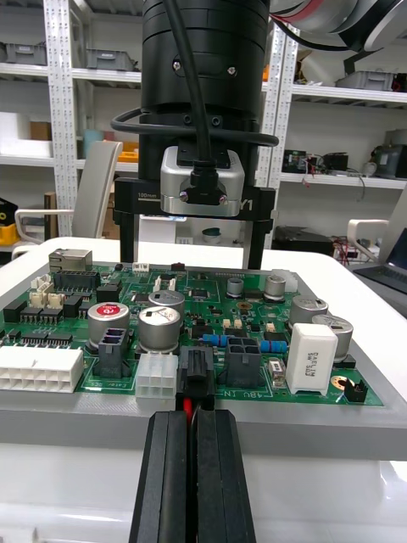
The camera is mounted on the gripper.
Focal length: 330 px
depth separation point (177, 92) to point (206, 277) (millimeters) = 59
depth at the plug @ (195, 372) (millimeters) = 117
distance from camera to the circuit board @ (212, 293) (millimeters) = 219
